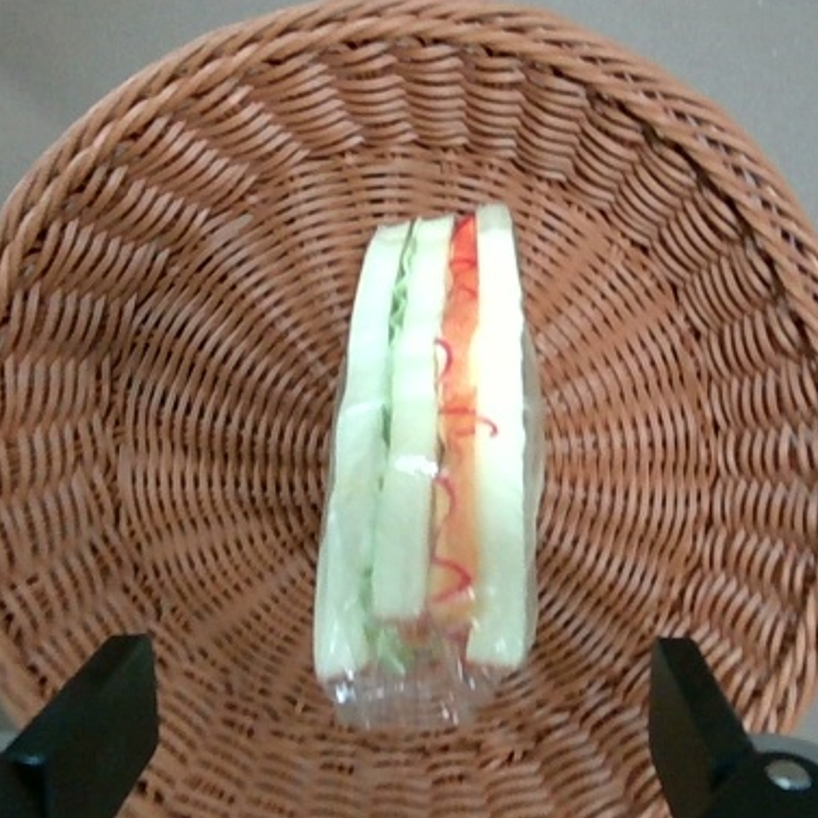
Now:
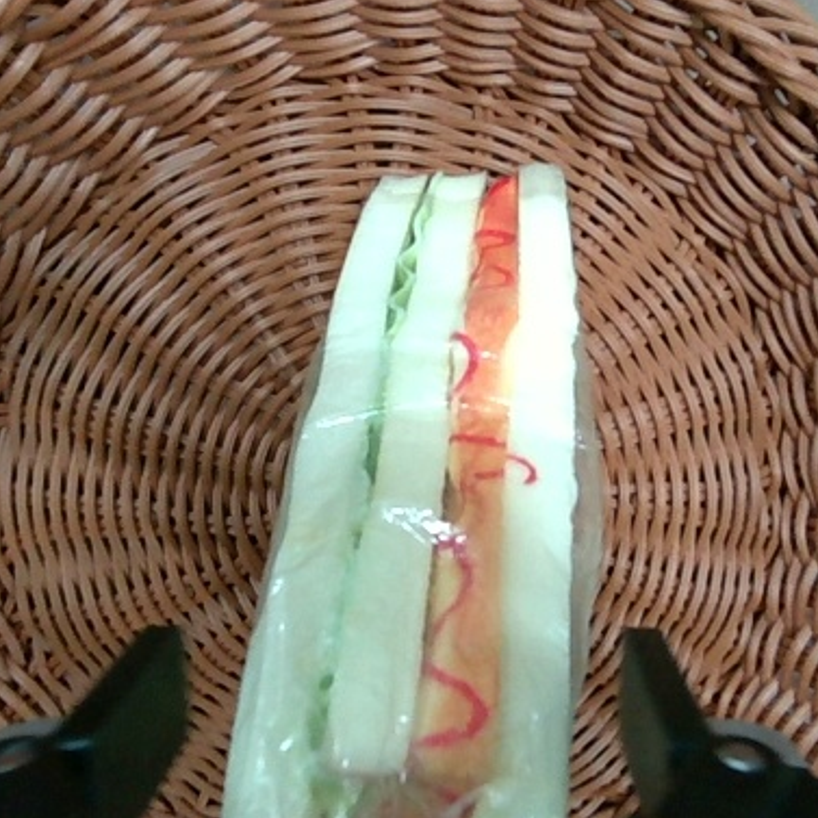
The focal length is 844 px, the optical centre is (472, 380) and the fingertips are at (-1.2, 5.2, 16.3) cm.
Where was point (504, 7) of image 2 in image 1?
[452, 93]
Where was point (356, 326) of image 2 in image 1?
[368, 342]
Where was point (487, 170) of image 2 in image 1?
[455, 210]
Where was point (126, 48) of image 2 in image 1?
[183, 158]
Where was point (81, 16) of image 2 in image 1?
[151, 143]
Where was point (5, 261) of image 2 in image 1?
[111, 320]
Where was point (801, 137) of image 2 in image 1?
[679, 164]
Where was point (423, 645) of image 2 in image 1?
[428, 543]
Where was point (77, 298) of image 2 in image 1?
[164, 341]
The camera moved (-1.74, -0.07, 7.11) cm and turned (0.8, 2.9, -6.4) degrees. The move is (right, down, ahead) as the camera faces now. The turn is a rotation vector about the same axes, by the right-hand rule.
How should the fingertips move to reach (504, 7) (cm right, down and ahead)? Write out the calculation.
In image 1: (452, 93)
Lens distortion: small
Without the rotation = (452, 93) rotated by (-0.8, -2.9, 6.4) degrees = (441, 103)
Parallax in y = 103 - 7 = 96 px
Pixels from centre = 103 - 380 = -277 px
Depth = (focal length * move down - pixels from centre * move ahead) / parallax = (844 * (-0.07) - (-277) * 7.11) / 96 = (-59.08 - (-1969.47)) / 96 = 1910.39 / 96 = 19.9 cm
Right of the camera = (x - centre x) * depth / focal length = (504 - 472) * 19.9 / 844 = 0.8 cm
Down from the camera = (y - centre y) * depth / focal length = (7 - 380) * 19.9 / 844 = -8.8 cm
From the fingertips = (right, down, depth) - fingertips = (0.8, -8.8, 19.9) - (-1.2, 5.2, 16.3) = (2.0, -14.0, 3.6) cm
If I closed now, would that point be between the fingertips? no
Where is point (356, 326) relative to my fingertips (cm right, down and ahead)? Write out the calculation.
In image 1: (368, 342)
Lens distortion: small
Without the rotation = (368, 342) rotated by (-0.8, -2.9, 6.4) degrees = (329, 340)
Parallax in x = 329 - 356 = -27 px
Pixels from centre = 329 - 472 = -143 px
Depth = (focal length * move right - pixels from centre * move ahead) / parallax = (844 * (-1.74) - (-143) * 7.11) / (-27) = (-1468.56 - (-1016.73)) / (-27) = -451.83 / (-27) = 16.7 cm
Right of the camera = (x - centre x) * depth / focal length = (356 - 472) * 16.7 / 844 = -2.3 cm
Down from the camera = (y - centre y) * depth / focal length = (326 - 380) * 16.7 / 844 = -1.1 cm
From the fingertips = (right, down, depth) - fingertips = (-2.3, -1.1, 16.7) - (-1.2, 5.2, 16.3) = (-1.1, -6.3, 0.4) cm
If I closed now, would that point be between the fingertips? no
